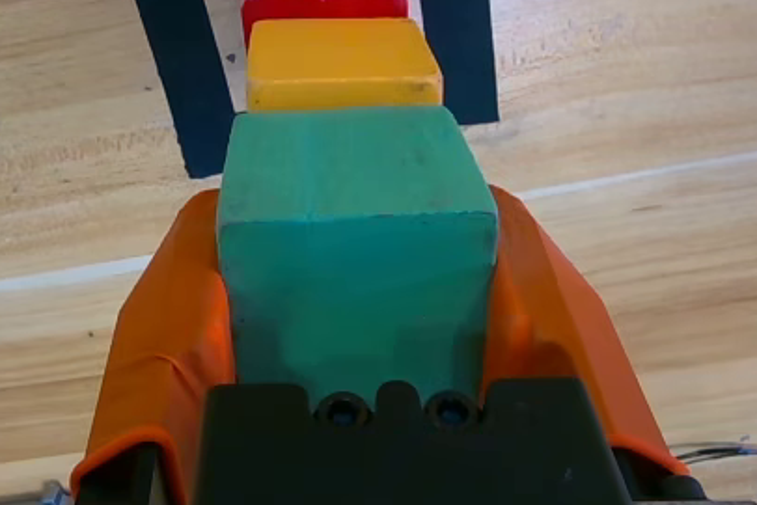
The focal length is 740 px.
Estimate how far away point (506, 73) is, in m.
0.225
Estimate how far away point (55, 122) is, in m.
0.235
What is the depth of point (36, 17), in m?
0.219
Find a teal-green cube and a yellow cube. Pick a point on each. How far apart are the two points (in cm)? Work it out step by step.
Teal-green cube: pixel (355, 217), depth ≈ 11.1 cm
Yellow cube: pixel (310, 64), depth ≈ 14.8 cm
Difference in the image plane ≈ 2.9 cm
Depth difference = 14.8 - 11.1 = 3.7 cm
Distance = √(difference in the image plane² + depth difference²) = √(2.9² + 3.7²) = 4.7 cm
